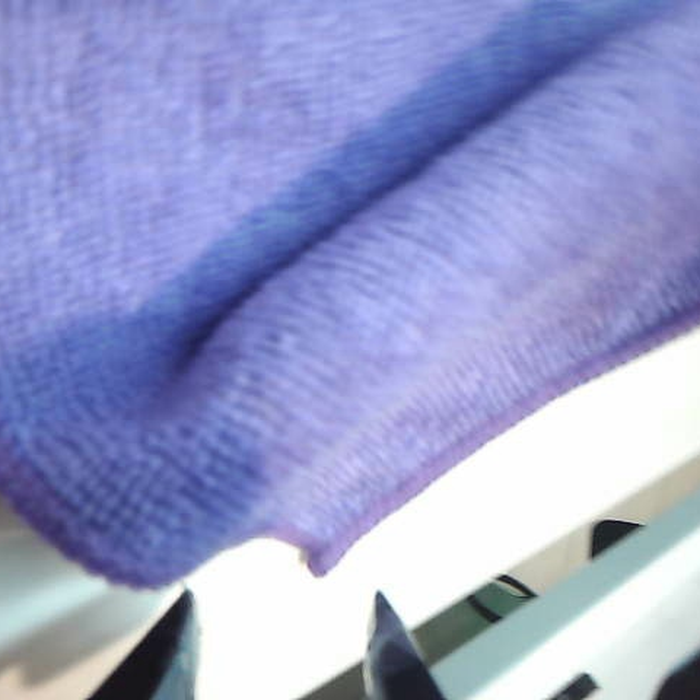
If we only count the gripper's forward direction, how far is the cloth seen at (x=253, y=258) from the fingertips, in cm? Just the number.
3.8
